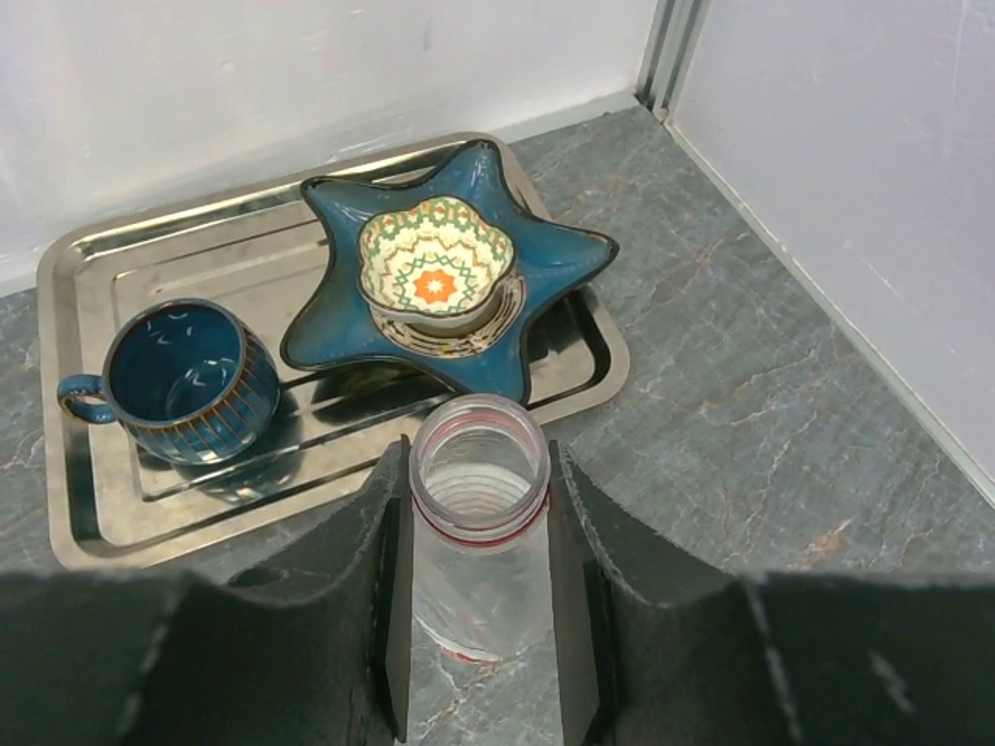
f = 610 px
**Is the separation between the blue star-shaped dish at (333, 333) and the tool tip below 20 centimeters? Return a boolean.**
false

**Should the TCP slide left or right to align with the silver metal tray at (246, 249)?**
left

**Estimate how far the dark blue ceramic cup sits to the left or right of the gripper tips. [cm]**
left: 18.3

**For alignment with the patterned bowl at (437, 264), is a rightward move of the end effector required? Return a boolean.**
false

